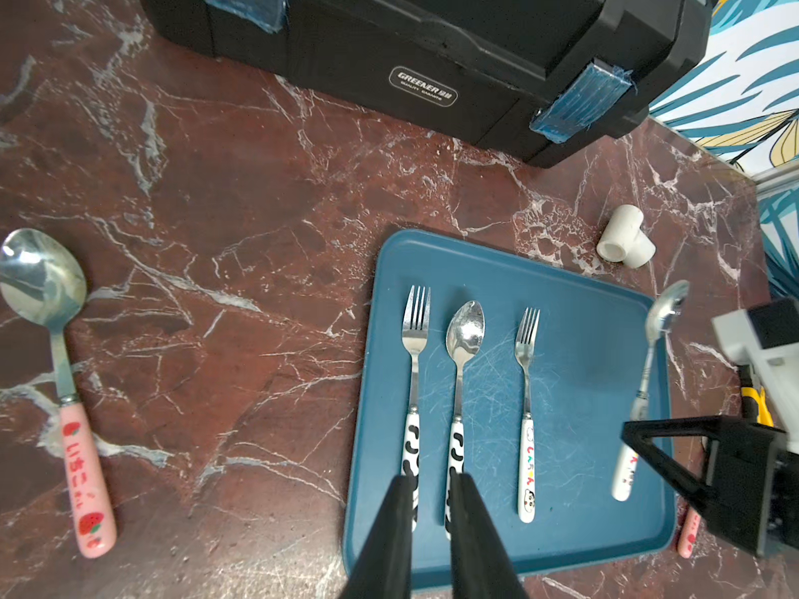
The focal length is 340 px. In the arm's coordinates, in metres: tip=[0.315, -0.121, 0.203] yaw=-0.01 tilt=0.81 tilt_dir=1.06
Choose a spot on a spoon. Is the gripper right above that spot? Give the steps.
Spoon: pixel (40, 273)
Where the gripper would land: (319, 418)
Offset right in the picture ~ -0.161 m
Offset up in the picture ~ 0.082 m
Picture right, in the arm's axes = (cos(yaw), sin(yaw)) = (cos(-0.01), sin(-0.01)) = (1.000, -0.010)
Picture up, in the arm's axes = (-sin(yaw), cos(yaw)) = (0.010, 1.000)
Move = offset right * picture right + offset up * picture up = -0.161 * (1.000, -0.010) + 0.082 * (0.010, 1.000) = (-0.160, 0.084) m
New position = tip + move = (0.315, -0.121) + (-0.160, 0.084) = (0.155, -0.037) m
Distance to move = sqrt((-0.160)**2 + 0.084**2) = 0.181 m
Lined up (within 0.02 m)? 0.181 >= 0.02, so no
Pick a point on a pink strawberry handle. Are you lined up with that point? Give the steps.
Pink strawberry handle: pixel (94, 522)
Where the gripper would land: (319, 418)
Offset right in the picture ~ -0.120 m
Offset up in the picture ~ -0.046 m
Picture right, in the arm's axes = (cos(yaw), sin(yaw)) = (cos(-0.01), sin(-0.01)) = (1.000, -0.010)
Picture up, in the arm's axes = (-sin(yaw), cos(yaw)) = (0.010, 1.000)
Move = offset right * picture right + offset up * picture up = -0.120 * (1.000, -0.010) + (-0.046) * (0.010, 1.000) = (-0.120, -0.045) m
New position = tip + move = (0.315, -0.121) + (-0.120, -0.045) = (0.195, -0.166) m
Distance to move = sqrt((-0.120)**2 + (-0.045)**2) = 0.128 m
Lined up (within 0.02 m)? 0.128 >= 0.02, so no
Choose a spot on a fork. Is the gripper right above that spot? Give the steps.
Fork: pixel (530, 319)
Where the gripper would land: (319, 418)
Offset right in the picture ~ 0.194 m
Offset up in the picture ~ 0.082 m
Picture right, in the arm's axes = (cos(yaw), sin(yaw)) = (cos(-0.01), sin(-0.01)) = (1.000, -0.010)
Picture up, in the arm's axes = (-sin(yaw), cos(yaw)) = (0.010, 1.000)
Move = offset right * picture right + offset up * picture up = 0.194 * (1.000, -0.010) + 0.082 * (0.010, 1.000) = (0.195, 0.080) m
New position = tip + move = (0.315, -0.121) + (0.195, 0.080) = (0.510, -0.041) m
Distance to move = sqrt(0.195**2 + 0.080**2) = 0.211 m
Lined up (within 0.02 m)? 0.211 >= 0.02, so no
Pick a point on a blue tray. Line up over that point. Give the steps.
Blue tray: pixel (587, 528)
Where the gripper would land: (319, 418)
Offset right in the picture ~ 0.265 m
Offset up in the picture ~ -0.111 m
Picture right, in the arm's axes = (cos(yaw), sin(yaw)) = (cos(-0.01), sin(-0.01)) = (1.000, -0.010)
Picture up, in the arm's axes = (-sin(yaw), cos(yaw)) = (0.010, 1.000)
Move = offset right * picture right + offset up * picture up = 0.265 * (1.000, -0.010) + (-0.111) * (0.010, 1.000) = (0.264, -0.114) m
New position = tip + move = (0.315, -0.121) + (0.264, -0.114) = (0.579, -0.235) m
Distance to move = sqrt(0.264**2 + (-0.114)**2) = 0.288 m
Lined up before the move (within 0.02 m)? 0.288 >= 0.02, so no
